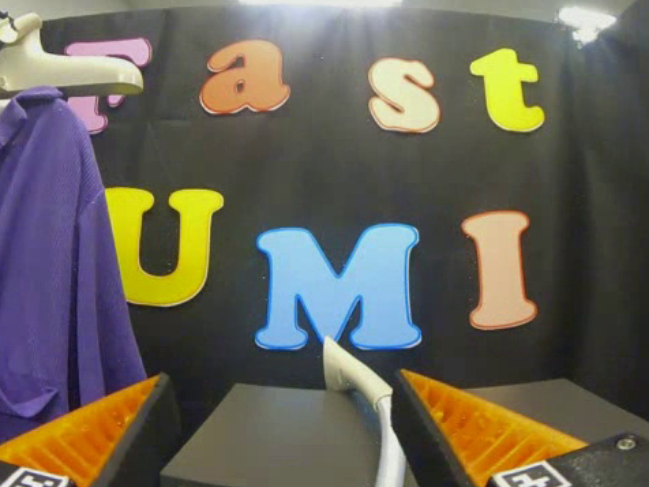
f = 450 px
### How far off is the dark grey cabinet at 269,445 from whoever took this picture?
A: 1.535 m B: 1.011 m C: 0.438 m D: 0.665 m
C

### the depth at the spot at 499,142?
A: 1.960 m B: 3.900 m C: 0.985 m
C

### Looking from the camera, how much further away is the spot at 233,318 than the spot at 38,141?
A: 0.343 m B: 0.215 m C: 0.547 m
C

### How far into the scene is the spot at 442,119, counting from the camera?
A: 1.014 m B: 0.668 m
A

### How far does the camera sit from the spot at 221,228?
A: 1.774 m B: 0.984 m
B

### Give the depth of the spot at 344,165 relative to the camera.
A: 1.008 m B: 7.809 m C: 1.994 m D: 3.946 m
A

